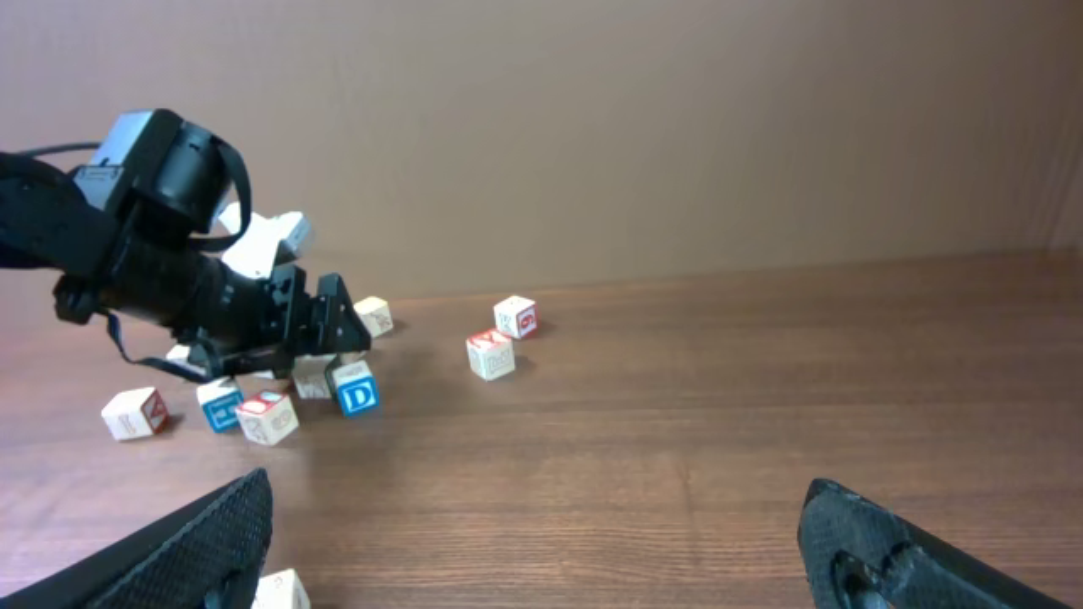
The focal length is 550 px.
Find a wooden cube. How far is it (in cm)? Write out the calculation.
Position in the image: (264, 413)
Edges: (242, 430), (291, 406)
Size in pixels = √((291 - 242)² + (430 - 406)²) = 55 px
True size ≈ 4.0 cm
Depth = focal length · true size / size in pixels = 550 · 4.0 / 55 = 40.0 cm
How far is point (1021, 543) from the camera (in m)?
0.278
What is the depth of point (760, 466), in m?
0.345
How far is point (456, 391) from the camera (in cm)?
45.9
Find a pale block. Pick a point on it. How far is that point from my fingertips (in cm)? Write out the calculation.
Where the fingertips would meet: at (535, 504), depth ≈ 9.5 cm
Pale block: at (491, 352), depth ≈ 46.4 cm
Ahead = object depth - fingertip depth = 46.4 - 9.5 = 36.9 cm
Right of the fingertips ≈ -3.8 cm
Down from the fingertips ≈ 0.7 cm
Distance = √(ahead² + right² + down²) = √(36.9² + (-3.8)² + 0.7²) = 37.1 cm
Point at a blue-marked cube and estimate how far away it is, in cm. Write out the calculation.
Position in the image: (220, 396)
Edges: (213, 383), (234, 426)
Size in pixels = √((234 - 213)² + (426 - 383)²) = 48 px
True size ≈ 3.9 cm
Depth = focal length · true size / size in pixels = 550 · 3.9 / 48 = 44.7 cm
